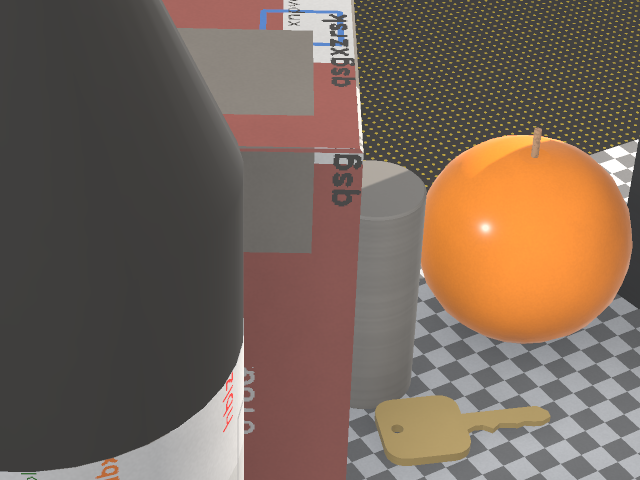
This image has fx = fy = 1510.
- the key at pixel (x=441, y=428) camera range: 0.482 meters
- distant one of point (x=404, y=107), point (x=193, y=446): point (x=404, y=107)
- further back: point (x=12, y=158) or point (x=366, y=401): point (x=366, y=401)
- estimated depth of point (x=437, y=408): 0.489 meters
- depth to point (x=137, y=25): 0.238 meters
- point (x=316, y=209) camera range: 0.335 meters
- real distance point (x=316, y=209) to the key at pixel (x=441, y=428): 0.166 meters
